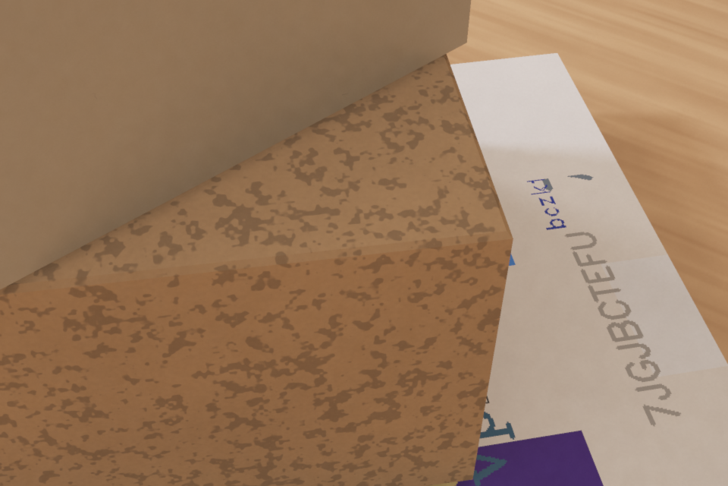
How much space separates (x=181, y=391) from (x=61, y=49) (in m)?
0.057

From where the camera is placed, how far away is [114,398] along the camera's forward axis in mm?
144

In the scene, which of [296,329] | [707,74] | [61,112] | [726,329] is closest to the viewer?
[61,112]

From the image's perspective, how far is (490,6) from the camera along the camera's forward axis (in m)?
0.319

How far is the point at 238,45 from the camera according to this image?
12.7 centimetres

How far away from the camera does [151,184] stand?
13.1 cm

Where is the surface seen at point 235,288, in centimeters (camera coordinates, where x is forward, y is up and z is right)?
(13.1, -0.6, -1.7)

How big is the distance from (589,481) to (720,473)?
0.024m

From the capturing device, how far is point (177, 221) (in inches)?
5.24

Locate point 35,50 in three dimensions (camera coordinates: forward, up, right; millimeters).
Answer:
(107, 21, -36)

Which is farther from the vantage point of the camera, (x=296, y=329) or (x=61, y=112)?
(x=296, y=329)

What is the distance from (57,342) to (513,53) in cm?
20.2

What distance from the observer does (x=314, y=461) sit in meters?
0.165

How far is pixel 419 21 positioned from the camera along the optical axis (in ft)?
0.490

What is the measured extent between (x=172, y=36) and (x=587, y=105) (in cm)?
18.7

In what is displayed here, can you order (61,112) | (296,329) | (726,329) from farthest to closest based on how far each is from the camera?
(726,329), (296,329), (61,112)

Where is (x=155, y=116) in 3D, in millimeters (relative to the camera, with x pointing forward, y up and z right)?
(124, 16, -26)

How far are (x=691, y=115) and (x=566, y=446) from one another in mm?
135

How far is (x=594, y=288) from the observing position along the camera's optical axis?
0.211 meters

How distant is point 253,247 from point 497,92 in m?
0.142

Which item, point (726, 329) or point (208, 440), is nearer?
point (208, 440)

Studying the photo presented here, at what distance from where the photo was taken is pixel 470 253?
0.437 ft
